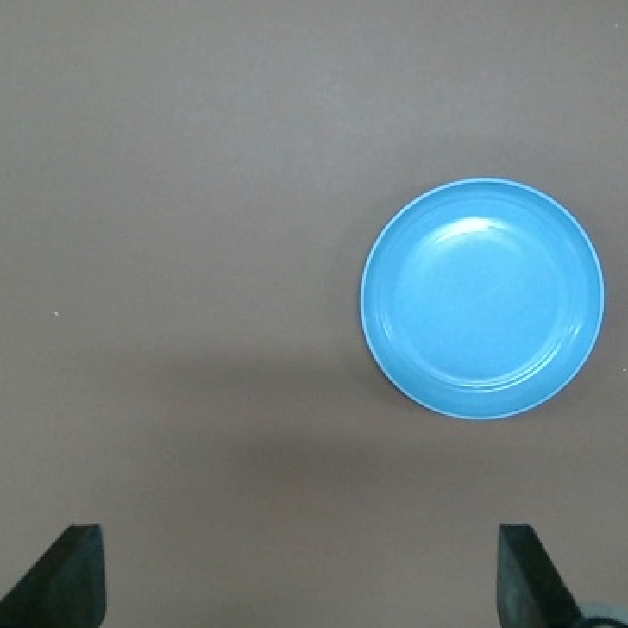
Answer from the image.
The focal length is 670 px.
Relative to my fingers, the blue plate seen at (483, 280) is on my right.
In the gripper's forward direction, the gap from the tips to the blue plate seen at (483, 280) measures 398 mm.
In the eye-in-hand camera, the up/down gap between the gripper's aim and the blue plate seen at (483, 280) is 33 mm up.
